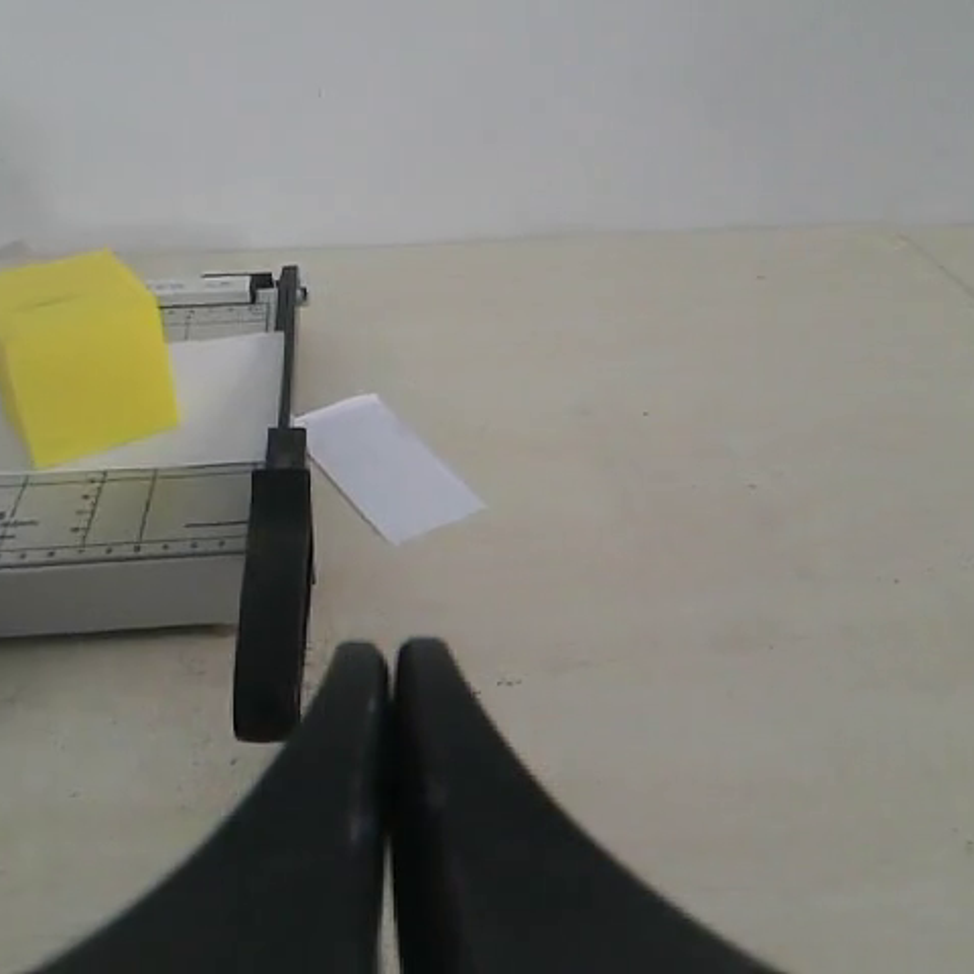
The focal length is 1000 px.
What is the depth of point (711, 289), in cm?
60.7
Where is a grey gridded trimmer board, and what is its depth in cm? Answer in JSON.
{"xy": [122, 548], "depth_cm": 36.2}
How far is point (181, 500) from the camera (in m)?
0.39
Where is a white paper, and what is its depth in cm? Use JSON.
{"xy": [374, 457], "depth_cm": 47.1}
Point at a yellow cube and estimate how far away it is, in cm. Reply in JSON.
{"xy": [72, 335], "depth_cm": 38.5}
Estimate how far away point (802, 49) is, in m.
0.60
